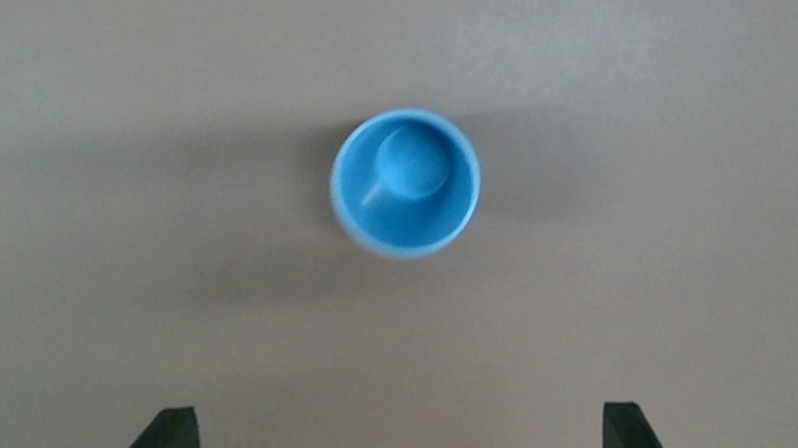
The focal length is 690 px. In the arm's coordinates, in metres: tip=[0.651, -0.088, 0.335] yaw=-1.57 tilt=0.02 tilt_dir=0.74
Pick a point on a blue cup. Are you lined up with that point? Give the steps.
Blue cup: pixel (404, 172)
Where the gripper would land: (430, 224)
Offset right in the picture ≈ -0.020 m
Offset up in the picture ≈ 0.025 m
Picture right, in the arm's axes = (cos(yaw), sin(yaw)) = (cos(-1.57), sin(-1.57)) = (0.001, -1.000)
Picture up, in the arm's axes = (-sin(yaw), cos(yaw)) = (1.000, 0.001)
Move = offset right × picture right + offset up × picture up = -0.020 × (0.001, -1.000) + 0.025 × (1.000, 0.001) = (0.025, 0.020) m
Goal = tip + move = (0.651, -0.088) + (0.025, 0.020) = (0.676, -0.068) m
Distance to move = √(0.025² + 0.020²) = 0.032 m
Lined up (within 0.02 m)? 0.032 ≥ 0.02, so no
